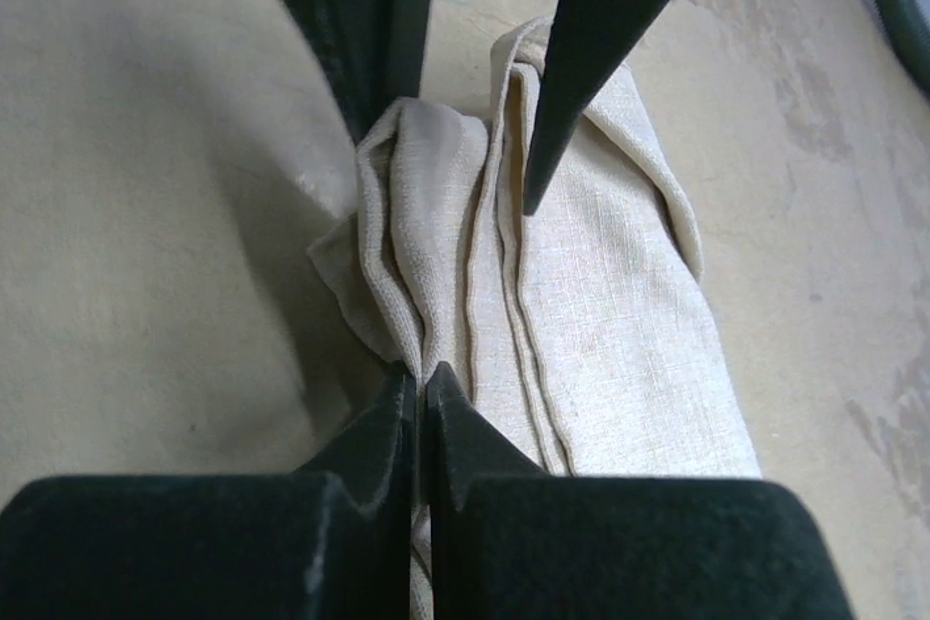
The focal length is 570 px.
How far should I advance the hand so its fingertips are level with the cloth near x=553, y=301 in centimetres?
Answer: 3.3 cm
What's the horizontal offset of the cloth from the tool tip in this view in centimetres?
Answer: right: 4.1 cm
